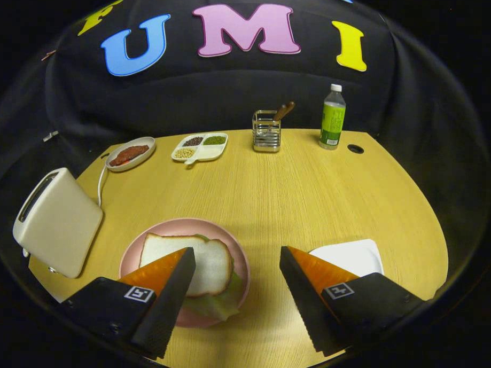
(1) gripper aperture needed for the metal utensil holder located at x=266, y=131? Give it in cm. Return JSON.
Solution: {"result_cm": 7.6}
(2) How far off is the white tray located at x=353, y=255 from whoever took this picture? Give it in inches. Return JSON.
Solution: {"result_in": 7.9}
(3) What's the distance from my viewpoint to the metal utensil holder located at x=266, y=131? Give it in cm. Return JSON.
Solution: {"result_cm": 43.7}
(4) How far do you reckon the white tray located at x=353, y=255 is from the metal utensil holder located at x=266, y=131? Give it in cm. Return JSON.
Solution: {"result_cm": 37.9}
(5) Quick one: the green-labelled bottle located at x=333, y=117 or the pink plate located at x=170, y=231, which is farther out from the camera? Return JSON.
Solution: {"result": "green-labelled bottle"}
